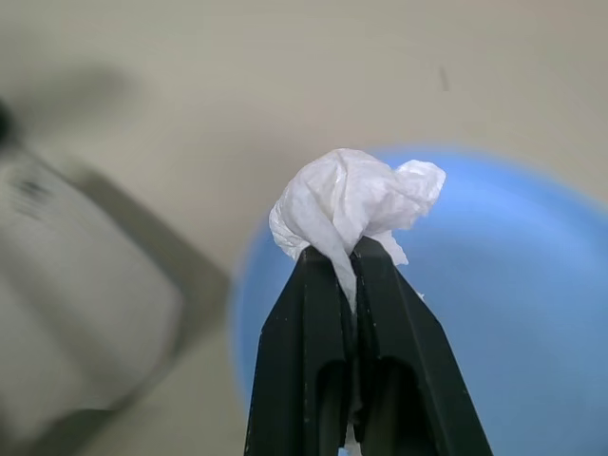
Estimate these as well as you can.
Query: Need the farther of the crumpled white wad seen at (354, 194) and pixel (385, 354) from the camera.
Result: crumpled white wad seen at (354, 194)
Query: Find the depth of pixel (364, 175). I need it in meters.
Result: 0.091
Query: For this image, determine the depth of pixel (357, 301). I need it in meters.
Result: 0.071
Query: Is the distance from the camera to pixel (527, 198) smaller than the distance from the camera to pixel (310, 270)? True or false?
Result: false
